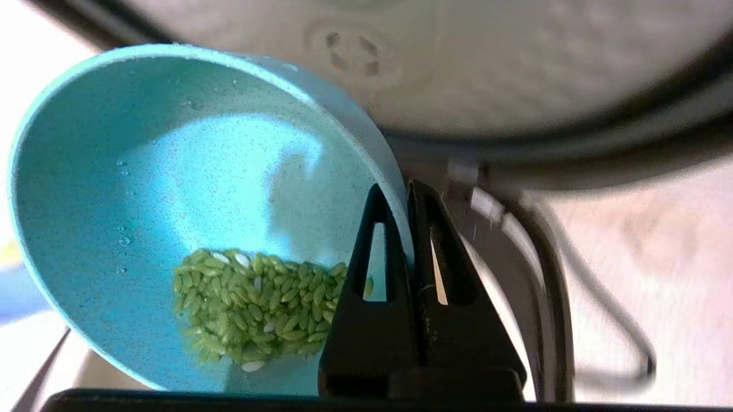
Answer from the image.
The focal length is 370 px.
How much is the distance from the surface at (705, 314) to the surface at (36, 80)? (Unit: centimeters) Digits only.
75.9

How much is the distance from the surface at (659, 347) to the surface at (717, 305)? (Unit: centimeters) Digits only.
8.7

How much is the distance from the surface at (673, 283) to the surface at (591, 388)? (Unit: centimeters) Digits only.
15.1

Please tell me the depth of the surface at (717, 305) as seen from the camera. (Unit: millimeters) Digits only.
372

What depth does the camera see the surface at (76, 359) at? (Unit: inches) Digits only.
13.7

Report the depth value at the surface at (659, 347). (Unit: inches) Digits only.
13.7

